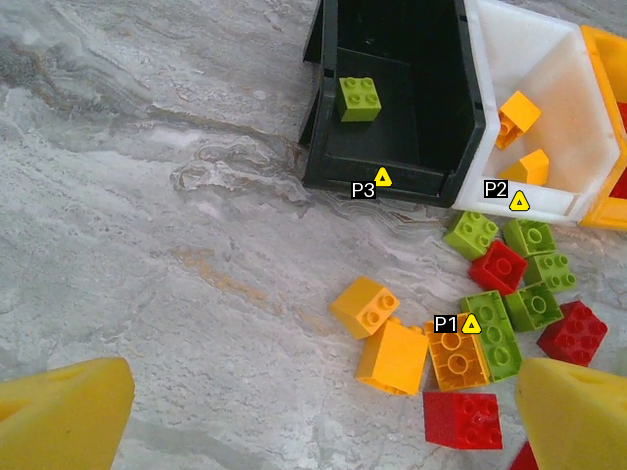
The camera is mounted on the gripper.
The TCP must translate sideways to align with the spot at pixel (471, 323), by 101 mm to the right.
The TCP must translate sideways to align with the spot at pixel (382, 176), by 43 mm to the right.
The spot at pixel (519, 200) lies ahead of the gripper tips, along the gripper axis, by 224 mm.
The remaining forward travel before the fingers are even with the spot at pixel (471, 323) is 143 mm.
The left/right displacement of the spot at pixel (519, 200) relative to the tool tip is 159 mm to the right.
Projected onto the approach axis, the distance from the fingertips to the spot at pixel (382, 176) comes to 205 mm.
